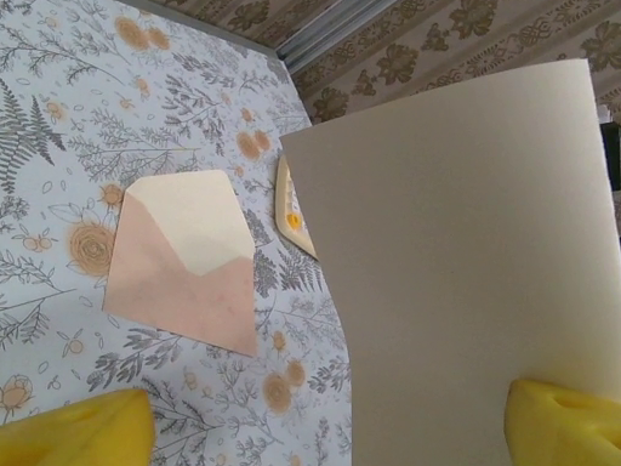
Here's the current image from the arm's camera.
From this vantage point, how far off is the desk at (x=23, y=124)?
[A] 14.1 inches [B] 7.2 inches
A
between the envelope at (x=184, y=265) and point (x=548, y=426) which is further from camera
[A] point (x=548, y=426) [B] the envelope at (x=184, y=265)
B
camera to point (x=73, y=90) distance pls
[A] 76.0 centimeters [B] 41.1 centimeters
B
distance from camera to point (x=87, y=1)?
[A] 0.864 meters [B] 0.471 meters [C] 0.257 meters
B
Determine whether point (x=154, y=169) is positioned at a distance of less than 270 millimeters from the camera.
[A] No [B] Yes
A
